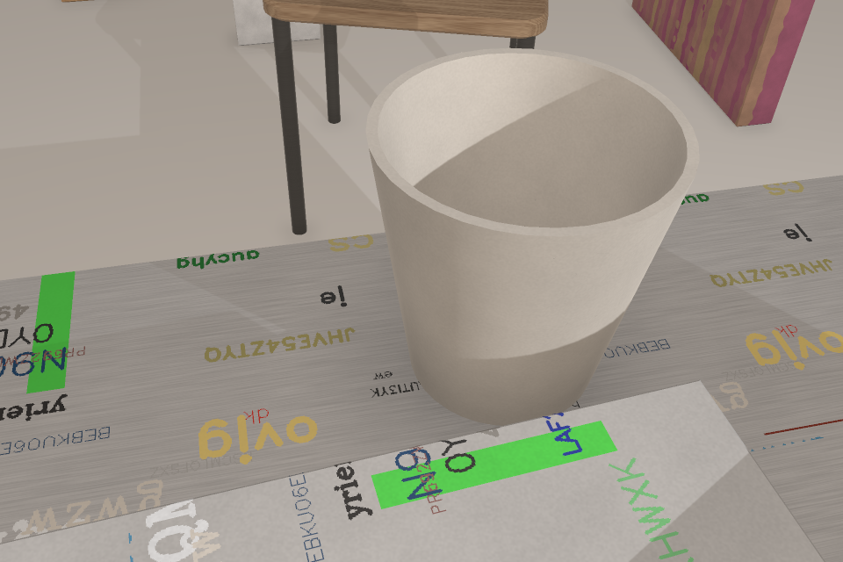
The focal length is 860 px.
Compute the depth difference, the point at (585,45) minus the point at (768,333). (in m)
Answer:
Approximately 1.890 m
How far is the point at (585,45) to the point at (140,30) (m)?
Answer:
Approximately 1.126 m
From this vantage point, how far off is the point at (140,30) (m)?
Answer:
Approximately 2.173 m
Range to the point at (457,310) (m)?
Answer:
Approximately 0.221 m
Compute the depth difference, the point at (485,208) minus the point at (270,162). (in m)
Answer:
Approximately -1.499 m
